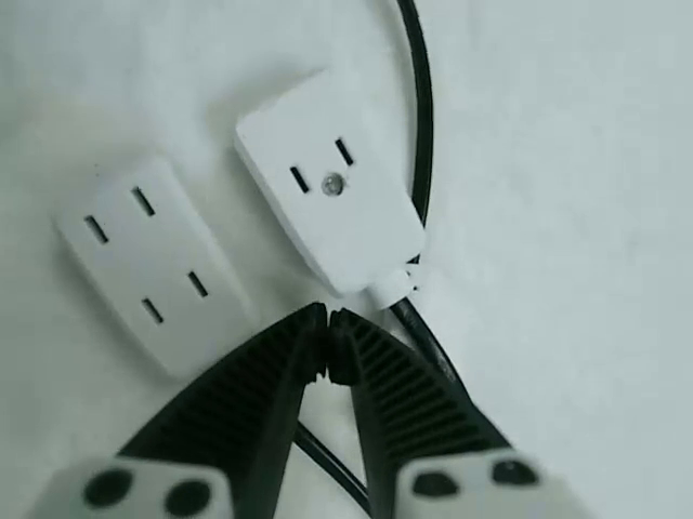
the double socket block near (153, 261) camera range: 130 millimeters
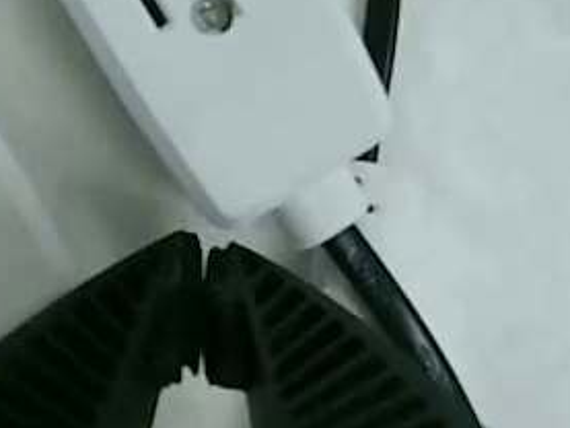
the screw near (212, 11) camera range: 130 millimeters
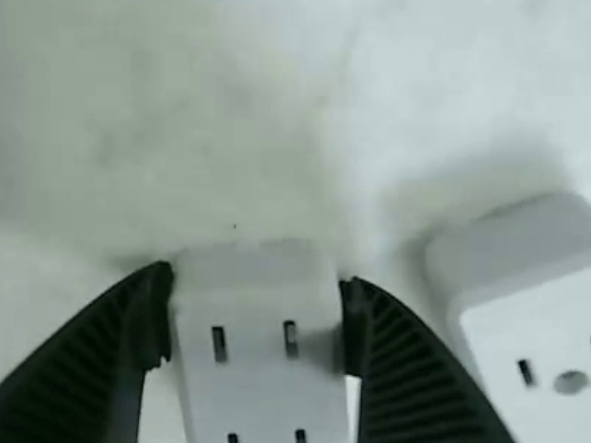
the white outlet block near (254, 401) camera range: 124 millimeters
